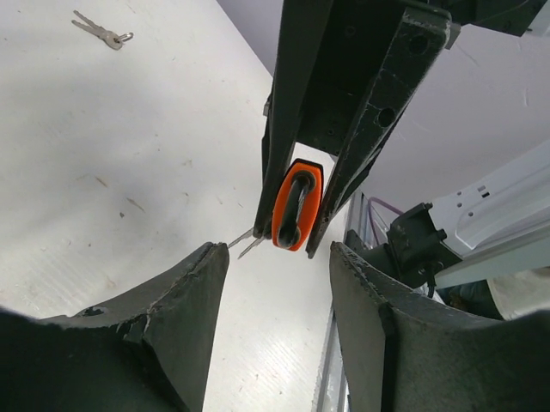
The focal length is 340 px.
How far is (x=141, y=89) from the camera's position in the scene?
1.070 feet

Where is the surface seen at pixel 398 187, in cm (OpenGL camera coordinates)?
(27.4, 4.9, -74.9)

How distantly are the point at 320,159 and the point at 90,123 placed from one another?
0.450 metres

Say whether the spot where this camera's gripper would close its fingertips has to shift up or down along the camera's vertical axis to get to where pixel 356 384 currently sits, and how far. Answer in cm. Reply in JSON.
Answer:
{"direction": "down", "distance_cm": 2.9}

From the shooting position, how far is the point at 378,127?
161 millimetres

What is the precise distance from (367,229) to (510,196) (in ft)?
0.975

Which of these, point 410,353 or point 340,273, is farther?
point 340,273

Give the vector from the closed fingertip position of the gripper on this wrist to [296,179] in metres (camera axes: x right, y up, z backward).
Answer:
(0.009, 0.032, -0.006)

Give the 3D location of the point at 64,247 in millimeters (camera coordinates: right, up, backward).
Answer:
(-126, -23, -199)

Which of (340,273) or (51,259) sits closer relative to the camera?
(340,273)

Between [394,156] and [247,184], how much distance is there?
44.1 cm

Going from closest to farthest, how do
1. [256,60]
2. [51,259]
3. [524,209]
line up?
[51,259], [524,209], [256,60]

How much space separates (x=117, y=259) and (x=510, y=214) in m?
0.405

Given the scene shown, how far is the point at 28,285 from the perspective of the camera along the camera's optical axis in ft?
0.576

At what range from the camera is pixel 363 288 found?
90 millimetres

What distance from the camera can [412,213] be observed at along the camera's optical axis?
1.474 ft

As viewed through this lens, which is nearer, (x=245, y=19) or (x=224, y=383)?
(x=224, y=383)

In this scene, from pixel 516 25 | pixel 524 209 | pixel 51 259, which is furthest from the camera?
pixel 524 209

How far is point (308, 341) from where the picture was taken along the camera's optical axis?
34.2 centimetres

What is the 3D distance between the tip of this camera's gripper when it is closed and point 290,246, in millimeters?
18

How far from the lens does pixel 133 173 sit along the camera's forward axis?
0.268 m

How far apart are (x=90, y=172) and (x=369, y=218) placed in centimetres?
57.2

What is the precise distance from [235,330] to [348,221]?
37.4 centimetres

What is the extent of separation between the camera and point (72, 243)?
0.204 meters

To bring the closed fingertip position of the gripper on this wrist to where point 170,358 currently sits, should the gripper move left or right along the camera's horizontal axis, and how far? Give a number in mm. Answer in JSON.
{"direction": "left", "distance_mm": 23}

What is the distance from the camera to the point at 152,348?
6.3 centimetres

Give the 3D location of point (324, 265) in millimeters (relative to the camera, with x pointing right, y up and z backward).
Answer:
(65, -75, -449)
